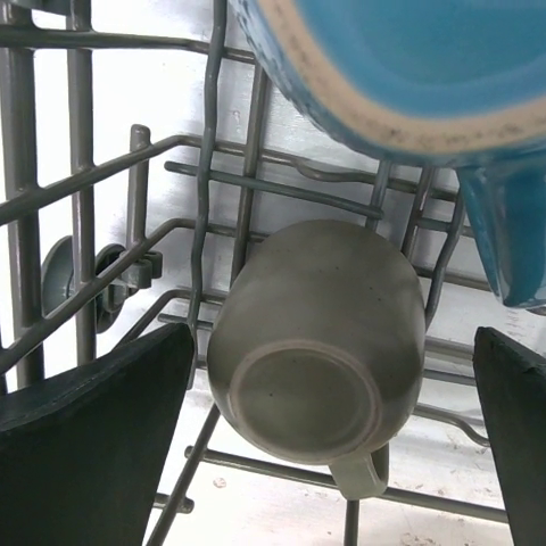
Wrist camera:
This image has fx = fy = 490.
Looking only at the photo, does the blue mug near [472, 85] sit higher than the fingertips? Yes.
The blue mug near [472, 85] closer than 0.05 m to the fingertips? No.
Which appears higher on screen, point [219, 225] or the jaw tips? Point [219, 225].
